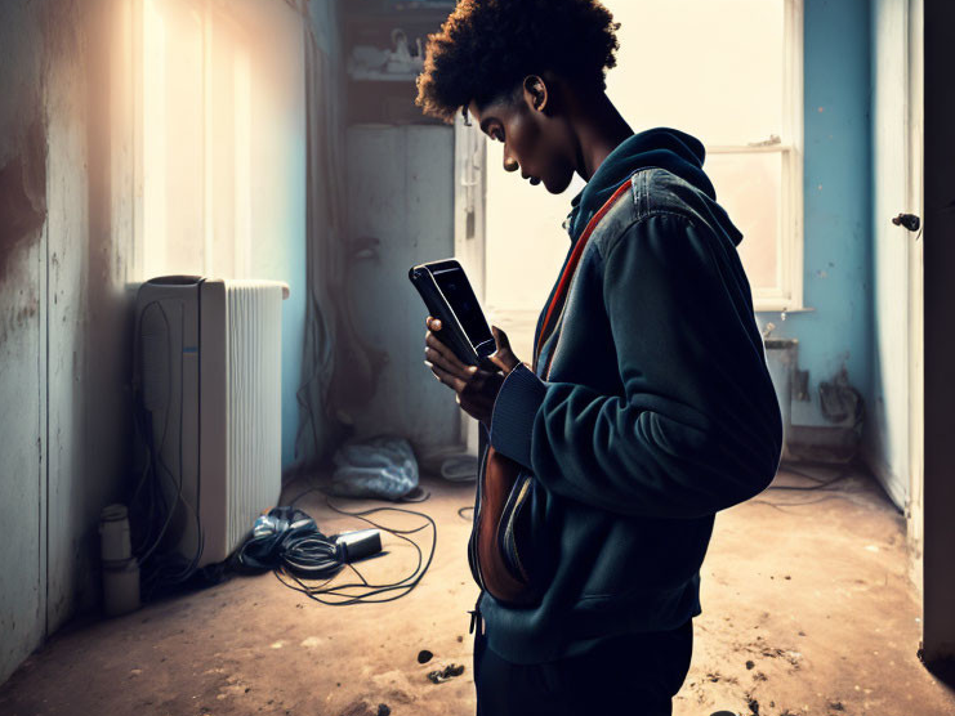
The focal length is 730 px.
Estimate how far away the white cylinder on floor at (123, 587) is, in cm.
207.2
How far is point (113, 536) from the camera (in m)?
2.053
